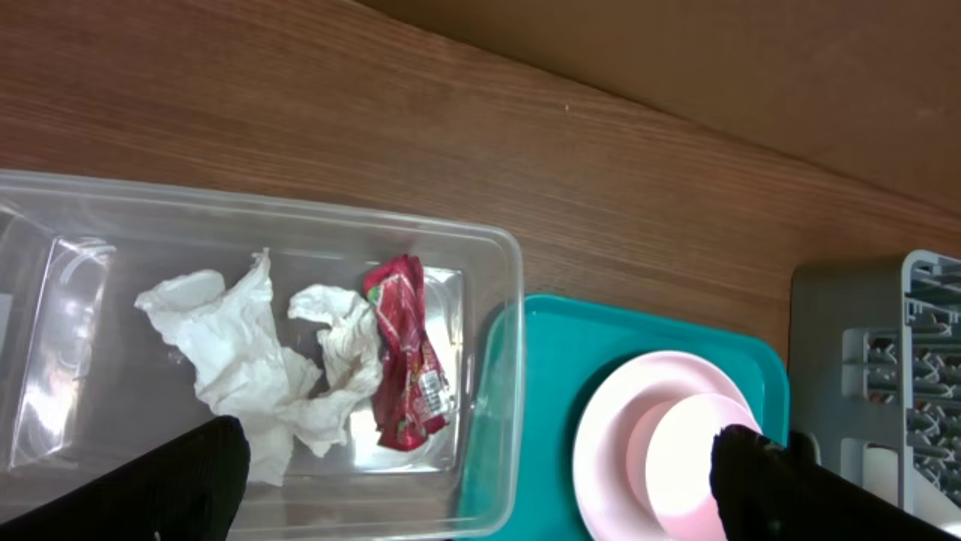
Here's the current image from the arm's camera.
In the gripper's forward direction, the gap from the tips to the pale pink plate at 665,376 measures 0.274m.
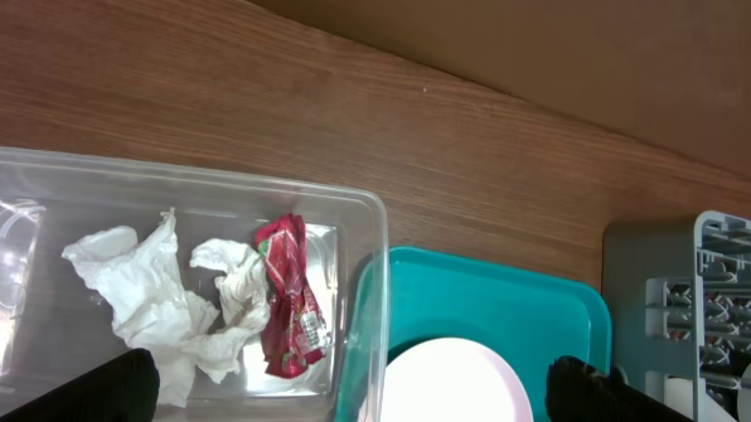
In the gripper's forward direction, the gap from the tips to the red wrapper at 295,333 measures 0.199m.
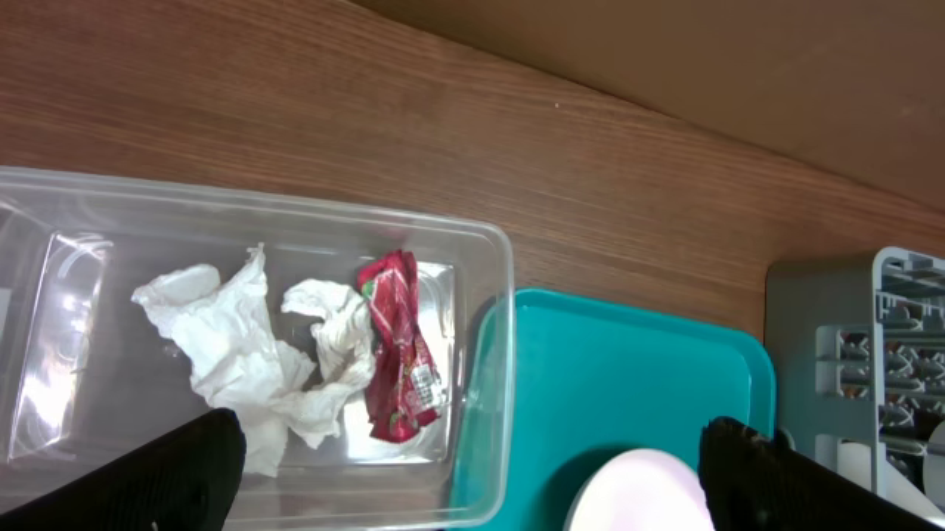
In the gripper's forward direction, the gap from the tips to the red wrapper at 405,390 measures 0.199m.
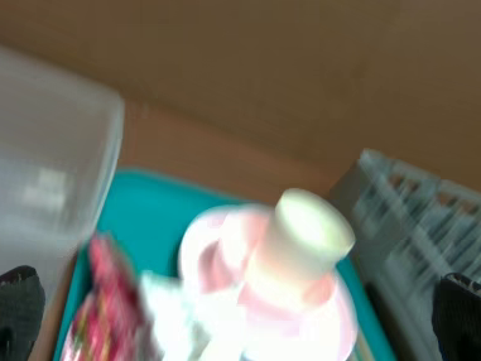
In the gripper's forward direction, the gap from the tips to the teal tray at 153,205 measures 0.288m.
